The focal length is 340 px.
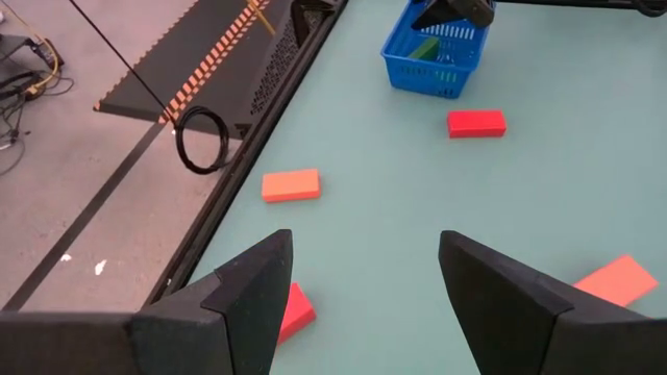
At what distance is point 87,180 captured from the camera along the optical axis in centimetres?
149.1

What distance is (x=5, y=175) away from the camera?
1.557 metres

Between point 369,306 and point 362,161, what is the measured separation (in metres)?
0.162

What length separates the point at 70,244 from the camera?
1.321m

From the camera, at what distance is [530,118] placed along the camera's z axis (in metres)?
0.395

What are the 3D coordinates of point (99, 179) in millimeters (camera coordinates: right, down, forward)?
(-1052, -49, 1487)

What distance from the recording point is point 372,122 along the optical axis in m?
0.417

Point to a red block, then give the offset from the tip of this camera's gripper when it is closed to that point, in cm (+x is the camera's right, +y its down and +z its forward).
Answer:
[295, 310], offset (-4.3, 7.9, 16.4)

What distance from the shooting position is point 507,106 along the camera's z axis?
40.8 centimetres

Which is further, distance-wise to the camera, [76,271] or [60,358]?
[76,271]

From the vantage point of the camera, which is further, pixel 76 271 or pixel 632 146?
pixel 76 271

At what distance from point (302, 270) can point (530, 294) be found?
270 millimetres

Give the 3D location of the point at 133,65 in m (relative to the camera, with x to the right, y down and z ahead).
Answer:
(-1.162, -0.722, 1.921)

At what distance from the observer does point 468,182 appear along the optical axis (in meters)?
0.356

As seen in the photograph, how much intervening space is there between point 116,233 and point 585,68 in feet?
5.002

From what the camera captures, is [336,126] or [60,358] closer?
[60,358]

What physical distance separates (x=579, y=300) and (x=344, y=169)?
32.4 cm

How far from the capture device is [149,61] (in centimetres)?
192.0
